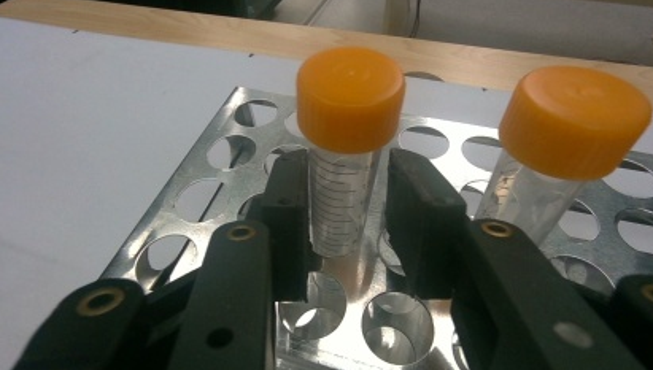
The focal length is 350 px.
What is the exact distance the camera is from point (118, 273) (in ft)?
0.30

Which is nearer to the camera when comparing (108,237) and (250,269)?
(250,269)

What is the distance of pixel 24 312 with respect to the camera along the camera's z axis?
169 millimetres

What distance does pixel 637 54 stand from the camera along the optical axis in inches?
59.39

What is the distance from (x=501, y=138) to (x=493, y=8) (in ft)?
6.98

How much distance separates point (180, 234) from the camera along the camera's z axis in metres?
0.11

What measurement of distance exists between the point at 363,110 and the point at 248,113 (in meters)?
0.10

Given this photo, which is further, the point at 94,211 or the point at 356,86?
the point at 94,211

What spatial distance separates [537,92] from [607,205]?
0.258 feet

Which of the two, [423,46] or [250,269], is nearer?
[250,269]

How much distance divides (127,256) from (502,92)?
0.28m

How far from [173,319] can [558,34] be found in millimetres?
2058

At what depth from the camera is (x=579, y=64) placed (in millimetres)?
328

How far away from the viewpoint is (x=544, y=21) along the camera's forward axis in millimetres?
1702

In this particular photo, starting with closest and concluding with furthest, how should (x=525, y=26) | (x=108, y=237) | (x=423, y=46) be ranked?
1. (x=108, y=237)
2. (x=423, y=46)
3. (x=525, y=26)

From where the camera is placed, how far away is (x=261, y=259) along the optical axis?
6.2cm

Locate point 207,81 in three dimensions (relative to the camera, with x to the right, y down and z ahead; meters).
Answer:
(-0.100, -0.087, 0.288)

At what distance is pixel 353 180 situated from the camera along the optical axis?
0.08 metres

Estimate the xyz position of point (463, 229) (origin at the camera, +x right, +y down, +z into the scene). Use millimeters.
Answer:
(29, 9, 73)

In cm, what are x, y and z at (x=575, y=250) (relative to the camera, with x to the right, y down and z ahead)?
(6.6, 1.7, 9.2)

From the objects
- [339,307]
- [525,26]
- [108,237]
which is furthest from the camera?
[525,26]

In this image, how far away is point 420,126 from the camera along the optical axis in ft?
0.45

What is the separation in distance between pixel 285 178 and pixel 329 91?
28 millimetres
